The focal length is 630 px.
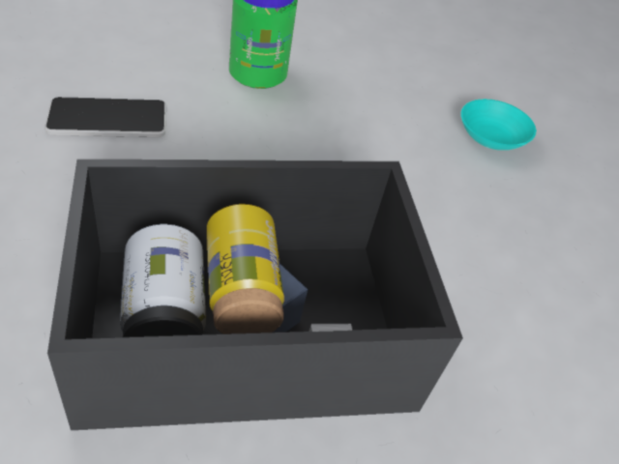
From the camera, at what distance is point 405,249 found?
567mm

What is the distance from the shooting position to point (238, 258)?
1.663 ft

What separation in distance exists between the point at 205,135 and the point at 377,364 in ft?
1.342

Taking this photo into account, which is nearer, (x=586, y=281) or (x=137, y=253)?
(x=137, y=253)

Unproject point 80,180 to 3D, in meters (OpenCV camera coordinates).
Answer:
(-0.197, -0.045, 0.532)

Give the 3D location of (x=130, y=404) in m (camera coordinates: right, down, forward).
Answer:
(-0.141, 0.136, 0.485)

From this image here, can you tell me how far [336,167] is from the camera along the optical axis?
23.25 inches

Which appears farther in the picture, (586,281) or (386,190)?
(586,281)

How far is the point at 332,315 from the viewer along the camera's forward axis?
2.032 ft

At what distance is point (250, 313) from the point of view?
1.620 feet

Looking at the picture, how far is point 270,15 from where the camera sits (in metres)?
0.780

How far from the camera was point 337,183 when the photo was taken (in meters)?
0.605

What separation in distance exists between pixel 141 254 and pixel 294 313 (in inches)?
5.92

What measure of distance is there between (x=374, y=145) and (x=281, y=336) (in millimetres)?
419

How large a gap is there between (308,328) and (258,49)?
1.296 ft

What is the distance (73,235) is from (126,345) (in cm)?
11.4

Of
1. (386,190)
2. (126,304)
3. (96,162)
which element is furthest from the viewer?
(386,190)

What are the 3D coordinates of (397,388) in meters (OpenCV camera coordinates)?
(0.073, 0.129, 0.526)

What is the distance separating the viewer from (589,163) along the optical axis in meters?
0.853

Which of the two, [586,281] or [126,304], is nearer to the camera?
[126,304]

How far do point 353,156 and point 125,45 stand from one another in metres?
0.377

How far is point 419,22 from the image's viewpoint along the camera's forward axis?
3.456 ft

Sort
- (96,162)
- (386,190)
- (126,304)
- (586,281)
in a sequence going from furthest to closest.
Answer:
(586,281) > (386,190) > (96,162) > (126,304)
